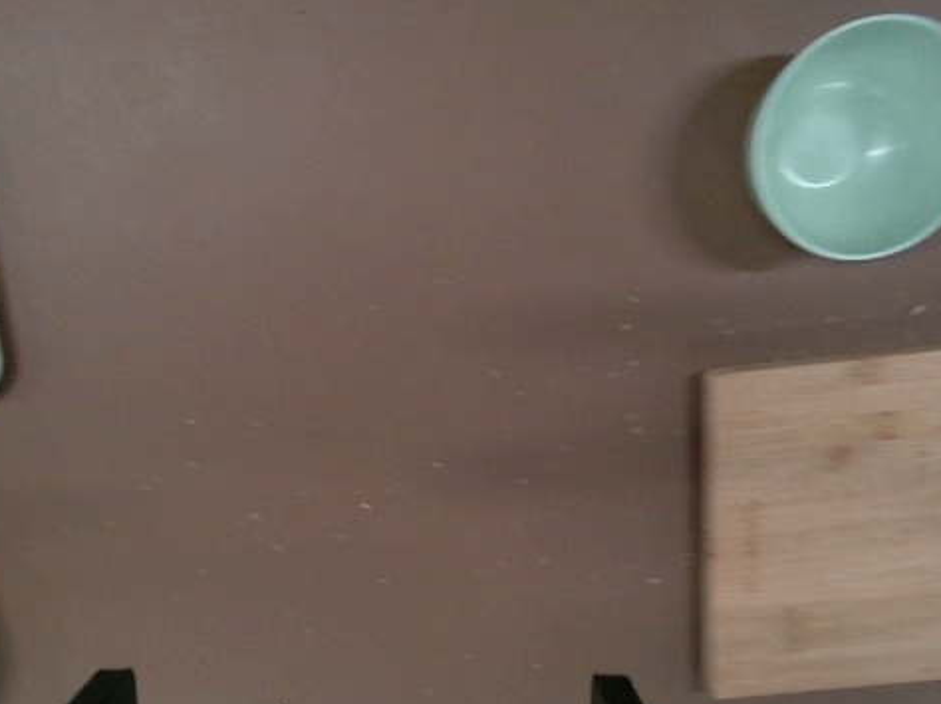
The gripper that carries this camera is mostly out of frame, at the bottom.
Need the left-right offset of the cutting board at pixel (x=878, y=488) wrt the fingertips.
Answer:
30.6cm right
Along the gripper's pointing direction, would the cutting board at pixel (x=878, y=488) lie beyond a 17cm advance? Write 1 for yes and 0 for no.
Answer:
1
